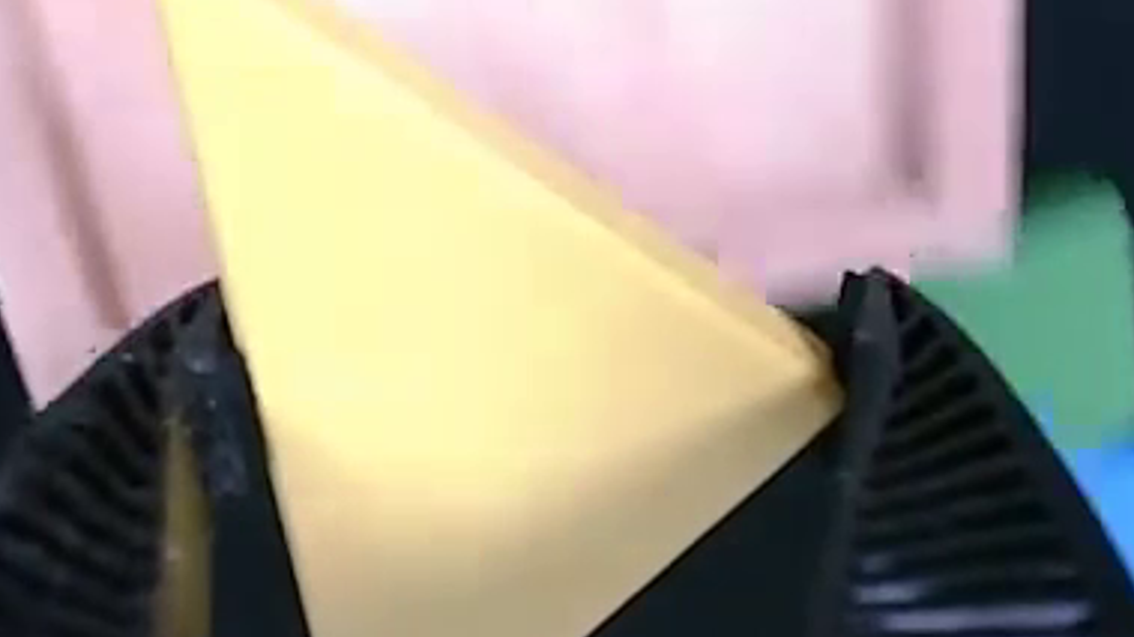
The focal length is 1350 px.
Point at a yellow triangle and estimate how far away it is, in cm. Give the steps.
Pixel: (522, 399)
Endpoints: (249, 368), (693, 256)
Size in the image = sqrt((693 - 249)^2 + (368 - 256)^2) = 458 px
Actual size: about 4.0 cm
Depth = focal length * actual size / size in the image = 1350 * 4.0 / 458 = 11.8 cm
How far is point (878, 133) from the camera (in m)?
0.177
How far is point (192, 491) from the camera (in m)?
0.105
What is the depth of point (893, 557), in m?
0.093
